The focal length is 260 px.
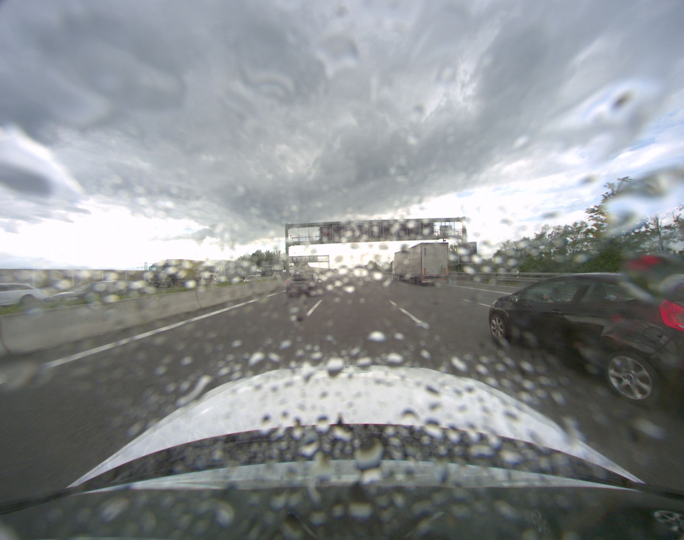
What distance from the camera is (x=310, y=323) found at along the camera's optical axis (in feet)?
24.5

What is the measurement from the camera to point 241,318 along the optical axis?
8.56m

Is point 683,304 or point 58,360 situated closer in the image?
point 683,304

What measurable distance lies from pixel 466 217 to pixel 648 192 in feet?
63.3

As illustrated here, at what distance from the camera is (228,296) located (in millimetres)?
13461

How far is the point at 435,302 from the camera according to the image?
38.5 feet

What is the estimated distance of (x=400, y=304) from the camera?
36.9ft

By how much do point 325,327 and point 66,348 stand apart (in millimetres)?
5504

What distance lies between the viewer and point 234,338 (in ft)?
19.5

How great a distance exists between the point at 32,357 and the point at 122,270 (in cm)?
5472

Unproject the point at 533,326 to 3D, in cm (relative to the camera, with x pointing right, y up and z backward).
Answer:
(320, -97, -438)

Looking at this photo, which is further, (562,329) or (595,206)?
(595,206)

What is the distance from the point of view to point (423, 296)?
14.9 m

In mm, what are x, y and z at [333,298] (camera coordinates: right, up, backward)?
(-725, -1639, -14244)

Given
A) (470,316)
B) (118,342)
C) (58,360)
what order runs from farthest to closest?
1. (470,316)
2. (118,342)
3. (58,360)

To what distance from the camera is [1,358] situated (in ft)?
14.9

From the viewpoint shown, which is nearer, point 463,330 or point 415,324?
point 463,330

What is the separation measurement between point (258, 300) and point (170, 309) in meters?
4.94

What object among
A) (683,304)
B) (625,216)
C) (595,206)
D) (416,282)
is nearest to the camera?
(683,304)

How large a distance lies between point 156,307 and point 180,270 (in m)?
35.1

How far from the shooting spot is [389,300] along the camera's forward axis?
12.8 metres

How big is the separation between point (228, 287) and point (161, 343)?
27.5 feet

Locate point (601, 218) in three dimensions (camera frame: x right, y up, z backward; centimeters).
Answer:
(2972, 575, -2982)
